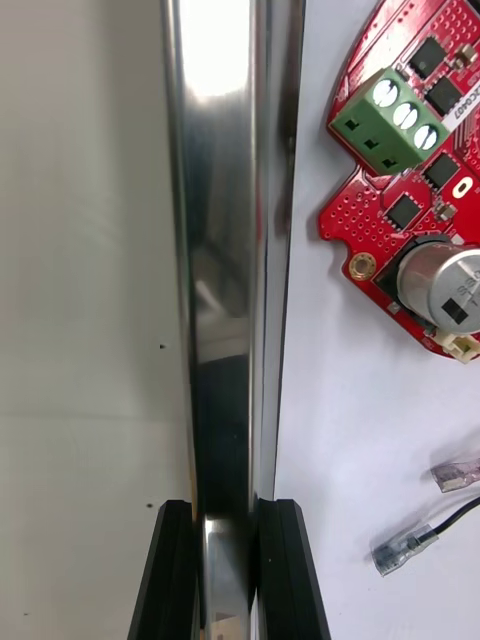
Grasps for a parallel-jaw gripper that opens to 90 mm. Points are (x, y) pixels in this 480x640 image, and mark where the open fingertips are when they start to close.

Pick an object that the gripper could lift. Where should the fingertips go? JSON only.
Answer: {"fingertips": [[356, 30], [429, 194]]}

